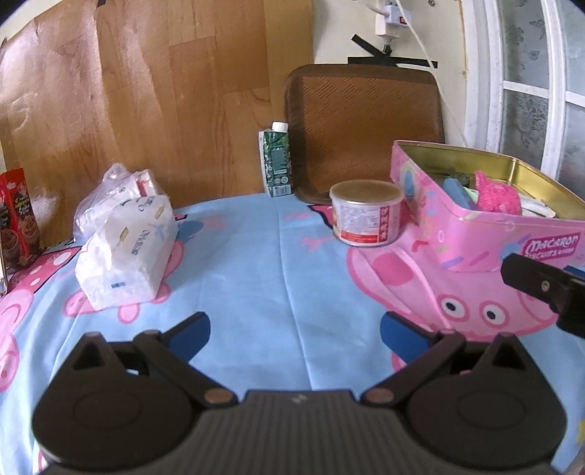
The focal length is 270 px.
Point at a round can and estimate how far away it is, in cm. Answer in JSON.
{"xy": [365, 211], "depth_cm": 27.0}
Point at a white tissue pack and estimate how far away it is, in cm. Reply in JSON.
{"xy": [128, 247], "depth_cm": 22.7}
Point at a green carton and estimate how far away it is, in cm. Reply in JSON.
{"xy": [276, 161], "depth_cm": 44.2}
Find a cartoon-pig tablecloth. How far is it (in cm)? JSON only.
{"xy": [256, 263], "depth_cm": 28.2}
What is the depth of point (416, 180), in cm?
31.0
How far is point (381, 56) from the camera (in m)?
0.430
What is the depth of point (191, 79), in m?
0.387
